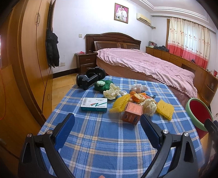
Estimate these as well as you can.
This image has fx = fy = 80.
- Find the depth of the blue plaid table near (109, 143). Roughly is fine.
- The camera sees the blue plaid table near (109, 143) at a depth of 0.18m.
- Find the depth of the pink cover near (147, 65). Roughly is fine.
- The camera sees the pink cover near (147, 65) at a depth of 1.03m.
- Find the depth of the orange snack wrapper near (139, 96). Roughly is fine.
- The camera sees the orange snack wrapper near (139, 96) at a depth of 0.27m.
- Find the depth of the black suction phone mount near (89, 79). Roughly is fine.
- The camera sees the black suction phone mount near (89, 79) at a depth of 0.38m.
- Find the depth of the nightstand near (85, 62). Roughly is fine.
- The camera sees the nightstand near (85, 62) at a depth of 1.72m.
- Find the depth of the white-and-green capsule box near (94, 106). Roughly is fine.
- The camera sees the white-and-green capsule box near (94, 106) at a depth of 0.27m.
